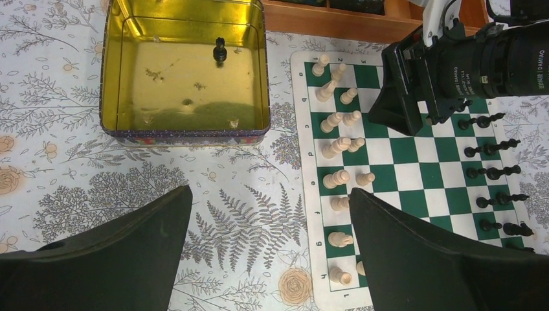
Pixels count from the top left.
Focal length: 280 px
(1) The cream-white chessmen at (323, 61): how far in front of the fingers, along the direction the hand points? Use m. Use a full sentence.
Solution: The forward offset of the cream-white chessmen at (323, 61) from the gripper's fingertips along the gripper's pointing direction is 0.242 m.
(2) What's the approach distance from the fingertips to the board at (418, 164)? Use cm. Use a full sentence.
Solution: For the fingertips to be even with the board at (418, 164), the arm must advance 15.9 cm.
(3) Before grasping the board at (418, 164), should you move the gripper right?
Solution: Yep.
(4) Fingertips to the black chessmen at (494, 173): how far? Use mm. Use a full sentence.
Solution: The gap between the jaw tips and the black chessmen at (494, 173) is about 405 mm.
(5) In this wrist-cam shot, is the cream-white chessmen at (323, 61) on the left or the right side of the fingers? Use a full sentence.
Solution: Relative to the end effector, the cream-white chessmen at (323, 61) falls on the right.
